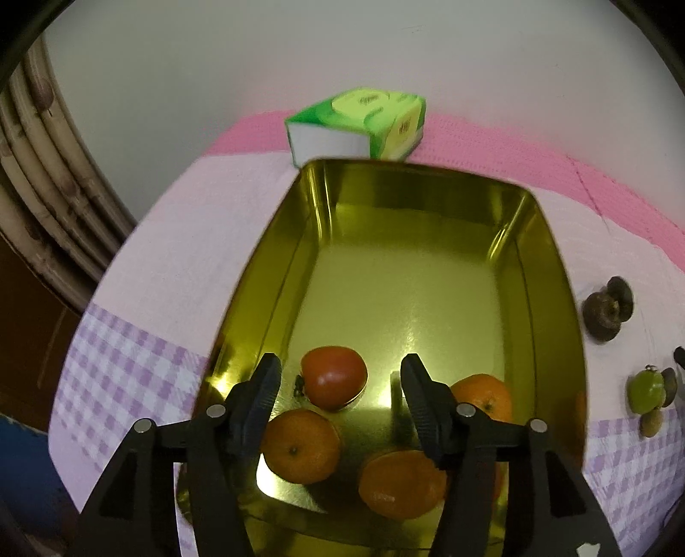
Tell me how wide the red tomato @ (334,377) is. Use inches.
roughly 1.3 in
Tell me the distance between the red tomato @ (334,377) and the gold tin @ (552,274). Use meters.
roughly 0.142 m
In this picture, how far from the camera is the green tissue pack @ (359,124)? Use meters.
roughly 0.183 m
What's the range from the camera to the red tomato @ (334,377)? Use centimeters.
roughly 11.9 cm
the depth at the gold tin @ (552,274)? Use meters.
roughly 0.123 m
